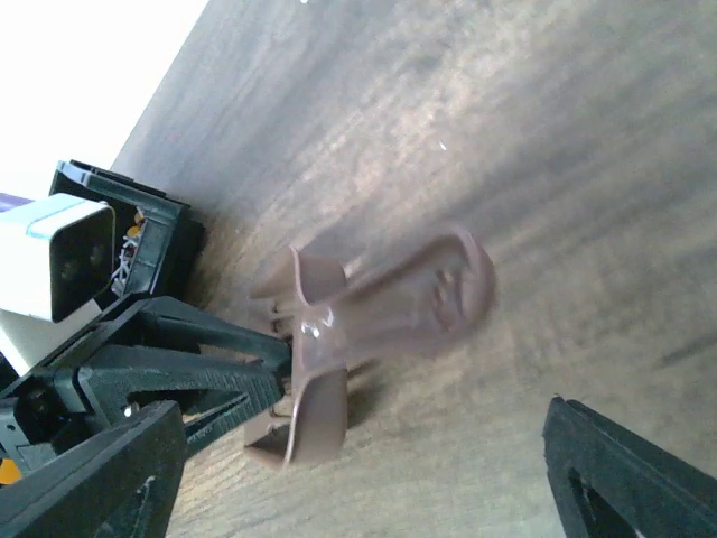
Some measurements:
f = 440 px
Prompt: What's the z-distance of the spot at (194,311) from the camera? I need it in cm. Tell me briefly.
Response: Depth: 22.6 cm.

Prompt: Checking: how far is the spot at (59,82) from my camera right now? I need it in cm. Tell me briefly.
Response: Approximately 49.3 cm.

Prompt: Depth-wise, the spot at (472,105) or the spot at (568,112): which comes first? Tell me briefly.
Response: The spot at (568,112) is the nearer one.

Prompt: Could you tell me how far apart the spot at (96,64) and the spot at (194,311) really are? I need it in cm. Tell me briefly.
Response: Around 42.1 cm.

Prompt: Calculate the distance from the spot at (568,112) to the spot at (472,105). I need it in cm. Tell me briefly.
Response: About 4.0 cm, straight-line.

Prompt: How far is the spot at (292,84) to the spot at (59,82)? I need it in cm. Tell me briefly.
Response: Around 38.0 cm, point to point.

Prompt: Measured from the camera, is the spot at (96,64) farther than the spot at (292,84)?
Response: Yes.

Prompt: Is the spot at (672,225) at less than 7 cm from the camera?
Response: No.

